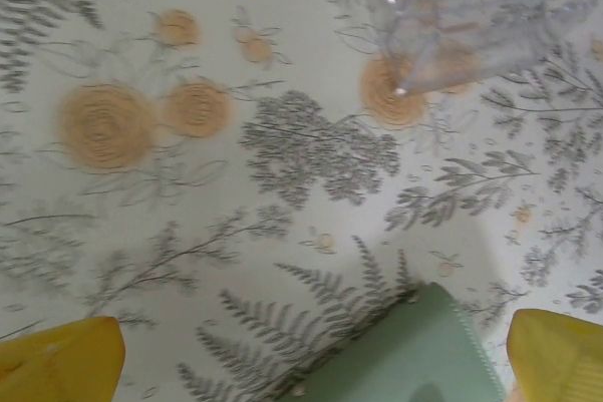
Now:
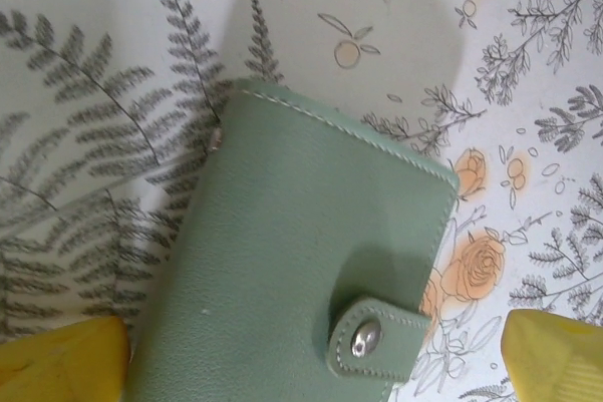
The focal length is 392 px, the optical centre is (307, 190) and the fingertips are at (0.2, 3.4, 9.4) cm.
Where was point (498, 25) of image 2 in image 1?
[533, 241]
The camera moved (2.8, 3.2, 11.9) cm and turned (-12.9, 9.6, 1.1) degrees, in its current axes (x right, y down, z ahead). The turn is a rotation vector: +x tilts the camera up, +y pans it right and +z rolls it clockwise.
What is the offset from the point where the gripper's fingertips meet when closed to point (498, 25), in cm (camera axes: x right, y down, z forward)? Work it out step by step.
Match in image 1: (533, 241)
Lens distortion: small
Without the rotation = (533, 241) rotated by (12.9, -9.6, -1.1) degrees = (452, 148)
Parallax in y = 148 − 25 = 123 px
Pixels from centre = 148 − 190 = -42 px
Depth = (focal length × move down − pixels from centre × move ahead) / parallax = (392 × 3.2 − (-42) × 11.9) / 123 = (1254.4 − (-499.8)) / 123 = 1754.2 / 123 = 14.3 cm
Right of the camera = (x − centre x) × depth / focal length = (498 − 307) × 14.3 / 392 = 7.0 cm
Down from the camera = (y − centre y) × depth / focal length = (25 − 190) × 14.3 / 392 = -6.0 cm
From the fingertips = (right, down, depth) − fingertips = (7.0, -6.0, 14.3) − (0.2, 3.4, 9.4) = (6.8, -9.4, 4.9) cm
Between the fingers? no
